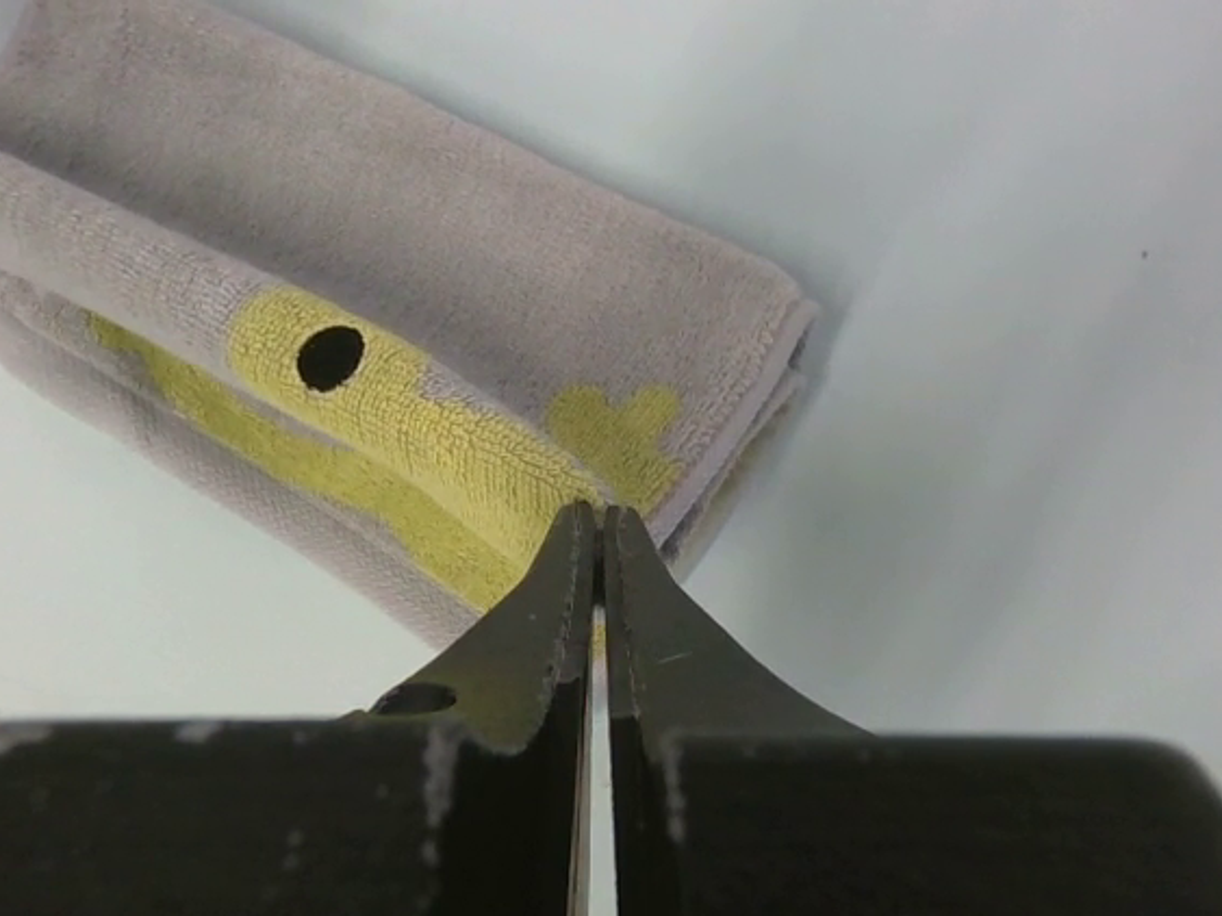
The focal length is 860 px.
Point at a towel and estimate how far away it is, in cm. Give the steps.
Location: (170, 163)
Edges: (227, 503), (418, 99)
Span in the image = √((418 - 227)² + (503 - 99)²) = 447 px
Real span ≈ 13.6 cm
Distance = focal length · real span / span in the image = 860 · 13.6 / 447 = 26.2 cm
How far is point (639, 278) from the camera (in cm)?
23.5
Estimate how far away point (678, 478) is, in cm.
21.9
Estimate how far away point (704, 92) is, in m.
0.24
